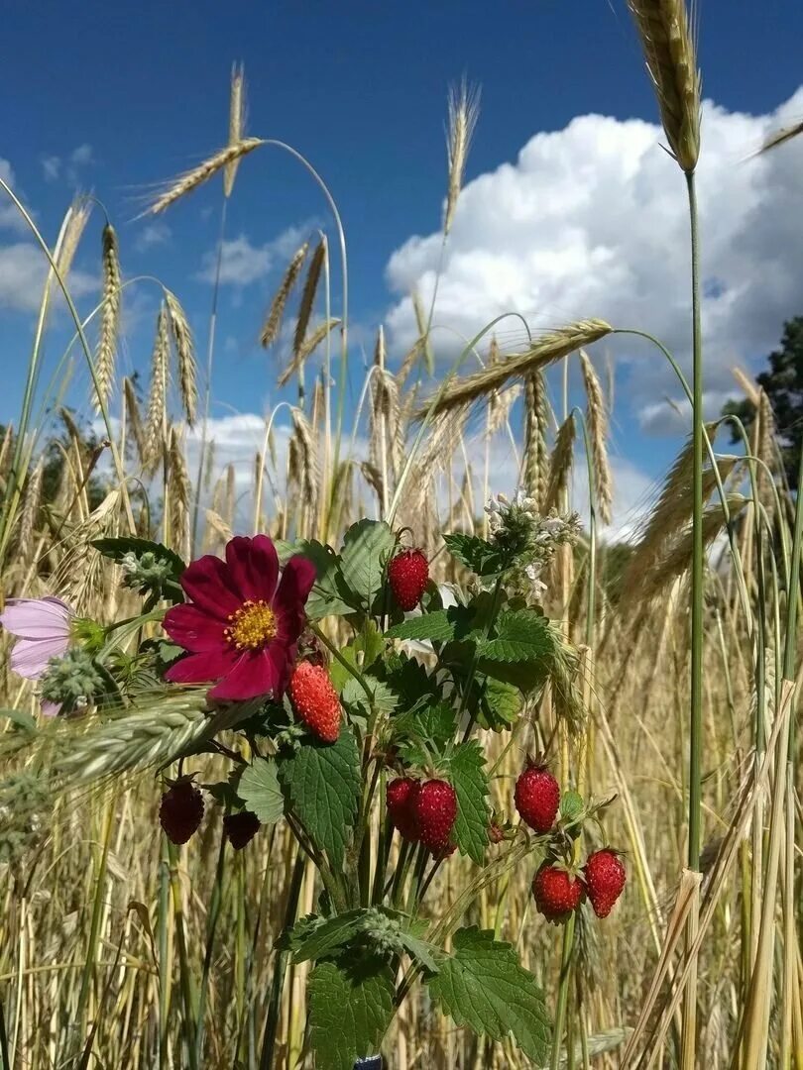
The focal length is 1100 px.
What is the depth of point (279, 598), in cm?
31.1
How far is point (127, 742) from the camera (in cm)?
26.2
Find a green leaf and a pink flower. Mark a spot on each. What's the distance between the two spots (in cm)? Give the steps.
Green leaf: pixel (324, 790), depth ≈ 29.5 cm
Pink flower: pixel (241, 620), depth ≈ 30.5 cm
Offset across the image ≈ 5.0 cm
Depth offset = 30.5 - 29.5 = 1.0 cm
Straight-line distance = √(offset across the image² + depth offset²) = √(5.0² + 1.0²) = 5.1 cm
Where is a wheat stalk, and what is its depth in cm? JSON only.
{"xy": [517, 365], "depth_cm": 43.8}
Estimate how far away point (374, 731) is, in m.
0.331
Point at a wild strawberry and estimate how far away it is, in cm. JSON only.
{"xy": [316, 700], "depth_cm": 29.4}
